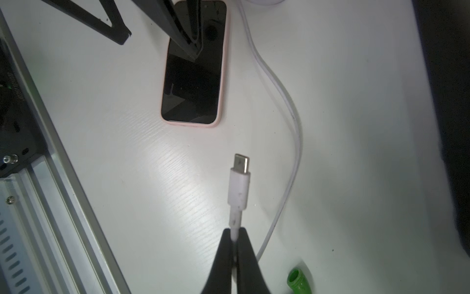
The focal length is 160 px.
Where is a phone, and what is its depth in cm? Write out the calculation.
Pixel: (193, 89)
Opposite edges: (166, 59), (224, 64)
Size in pixels = √((224 − 166)² + (64 − 59)²) = 58 px
Real size ≈ 7.8 cm
Distance from the camera = focal length × real size / size in pixels = 160 × 7.8 / 58 = 21.5 cm
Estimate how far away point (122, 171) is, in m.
0.22
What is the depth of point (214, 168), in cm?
20.6
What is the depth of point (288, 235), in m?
0.19
